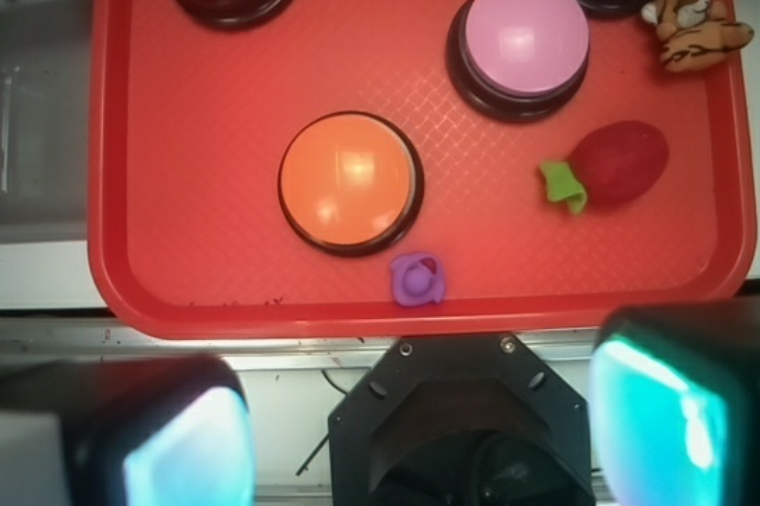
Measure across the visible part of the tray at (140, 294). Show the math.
Physical size ≈ 40.8 cm
Opposite edges: (91, 108), (745, 108)
Size in the image = 745 - 91 = 654 px
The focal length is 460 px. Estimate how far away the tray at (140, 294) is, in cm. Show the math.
Distance = focal length * physical size / size in the image = 460 * 40.8 / 654 = 28.7 cm
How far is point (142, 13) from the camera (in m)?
0.290
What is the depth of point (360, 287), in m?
0.283
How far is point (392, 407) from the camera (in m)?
0.252
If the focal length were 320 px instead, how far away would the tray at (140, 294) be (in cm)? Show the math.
Distance = focal length * physical size / size in the image = 320 * 40.8 / 654 = 20.0 cm
